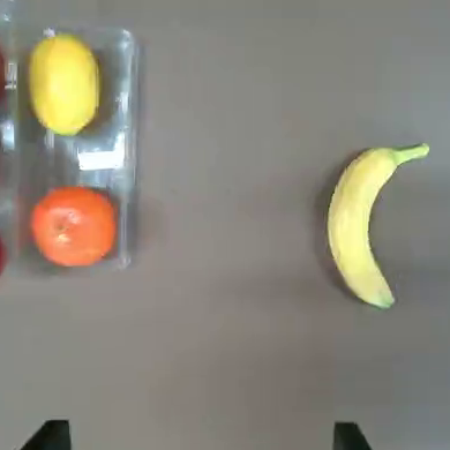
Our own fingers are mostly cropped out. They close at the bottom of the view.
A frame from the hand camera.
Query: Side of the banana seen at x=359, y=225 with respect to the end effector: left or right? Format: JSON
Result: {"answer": "right"}
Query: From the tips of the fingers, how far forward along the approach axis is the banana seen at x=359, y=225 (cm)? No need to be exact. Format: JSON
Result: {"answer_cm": 31}
